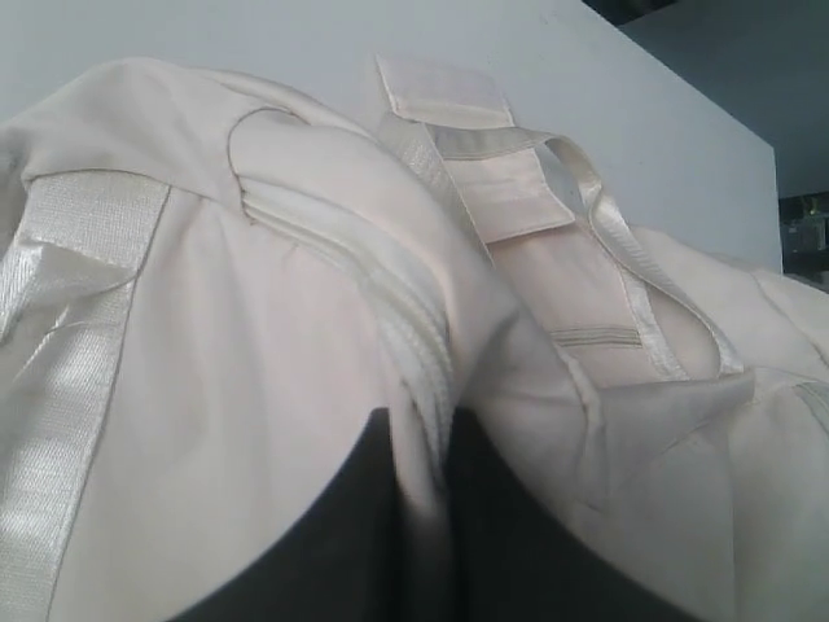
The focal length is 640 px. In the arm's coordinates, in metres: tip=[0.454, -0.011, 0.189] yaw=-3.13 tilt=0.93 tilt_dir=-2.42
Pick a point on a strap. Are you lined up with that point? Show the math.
Strap: at (70, 266)
Where the gripper would land if it went straight down: (150, 434)
Gap right in the image ≈ -0.025 m
Gap up in the image ≈ 0.051 m
Image right, in the arm's axes = (cos(yaw), sin(yaw)) = (cos(-3.13), sin(-3.13)) = (-1.000, -0.012)
Image up, in the arm's axes = (-sin(yaw), cos(yaw)) = (0.012, -1.000)
Move = gap right * image right + gap up * image up = -0.025 * (-1.000, -0.012) + 0.051 * (0.012, -1.000) = (0.026, -0.051) m
Target = tip + move = (0.454, -0.011) + (0.026, -0.051) = (0.480, -0.062) m
Distance to move = sqrt(0.026^2 + (-0.051)^2) = 0.057 m
Lined up (within 0.02 m)? 0.057 >= 0.02, so no
